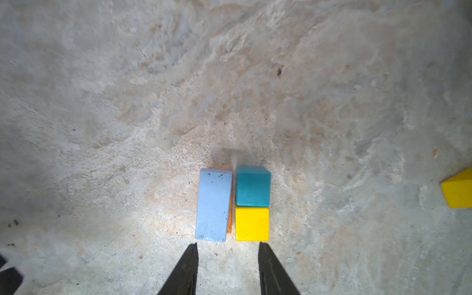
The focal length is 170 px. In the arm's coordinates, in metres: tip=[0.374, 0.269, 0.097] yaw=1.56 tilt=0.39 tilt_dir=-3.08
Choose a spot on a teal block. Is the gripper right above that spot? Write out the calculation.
Teal block: at (253, 178)
Going straight down, the gripper lands at: (227, 213)
Error right in the picture ≈ 0.023 m
Error up in the picture ≈ 0.029 m
Picture right, in the arm's axes = (cos(yaw), sin(yaw)) = (cos(1.56), sin(1.56)) = (0.011, 1.000)
Picture up, in the arm's axes = (-sin(yaw), cos(yaw)) = (-1.000, 0.011)
Move = error right * picture right + error up * picture up = 0.023 * (0.011, 1.000) + 0.029 * (-1.000, 0.011) = (-0.029, 0.023) m
Goal = tip + move = (0.374, 0.269) + (-0.029, 0.023) = (0.345, 0.292) m
Distance to move = sqrt((-0.029)^2 + 0.023^2) = 0.037 m
Lined up (within 0.02 m)? 0.037 >= 0.02, so no
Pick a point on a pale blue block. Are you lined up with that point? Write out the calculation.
Pale blue block: at (215, 179)
Going straight down, the gripper lands at: (227, 213)
Error right in the picture ≈ -0.011 m
Error up in the picture ≈ 0.029 m
Picture right, in the arm's axes = (cos(yaw), sin(yaw)) = (cos(1.56), sin(1.56)) = (0.011, 1.000)
Picture up, in the arm's axes = (-sin(yaw), cos(yaw)) = (-1.000, 0.011)
Move = error right * picture right + error up * picture up = -0.011 * (0.011, 1.000) + 0.029 * (-1.000, 0.011) = (-0.029, -0.011) m
Goal = tip + move = (0.374, 0.269) + (-0.029, -0.011) = (0.345, 0.258) m
Distance to move = sqrt((-0.029)^2 + (-0.011)^2) = 0.031 m
Lined up (within 0.02 m)? 0.031 >= 0.02, so no
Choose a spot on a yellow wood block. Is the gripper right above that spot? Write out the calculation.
Yellow wood block: at (251, 216)
Going straight down, the gripper lands at: (227, 213)
Error right in the picture ≈ 0.022 m
Error up in the picture ≈ -0.003 m
Picture right, in the arm's axes = (cos(yaw), sin(yaw)) = (cos(1.56), sin(1.56)) = (0.011, 1.000)
Picture up, in the arm's axes = (-sin(yaw), cos(yaw)) = (-1.000, 0.011)
Move = error right * picture right + error up * picture up = 0.022 * (0.011, 1.000) + (-0.003) * (-1.000, 0.011) = (0.003, 0.022) m
Goal = tip + move = (0.374, 0.269) + (0.003, 0.022) = (0.377, 0.291) m
Distance to move = sqrt(0.003^2 + 0.022^2) = 0.022 m
Lined up (within 0.02 m)? 0.022 >= 0.02, so no
